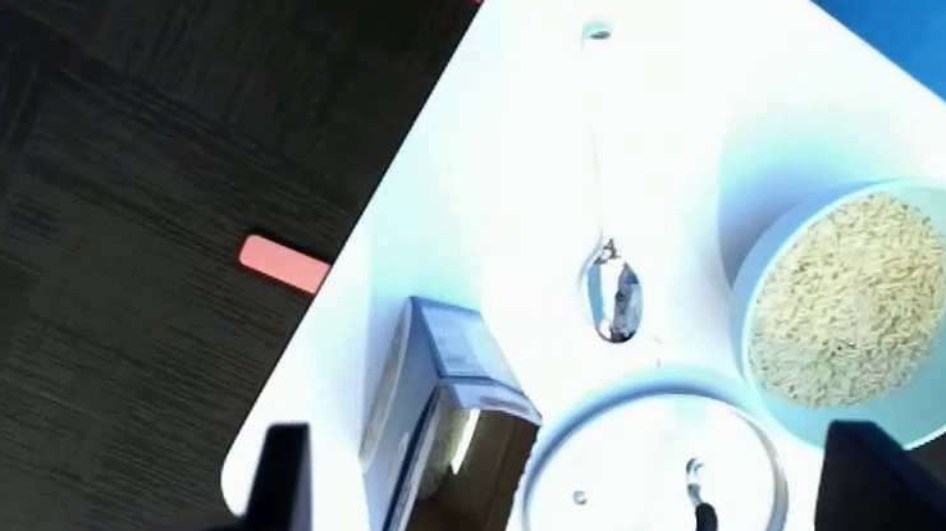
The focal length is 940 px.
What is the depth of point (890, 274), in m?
0.512
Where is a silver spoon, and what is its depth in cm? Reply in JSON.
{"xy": [613, 294], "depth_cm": 53.5}
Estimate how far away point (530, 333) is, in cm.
54.3
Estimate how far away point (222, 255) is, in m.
1.147
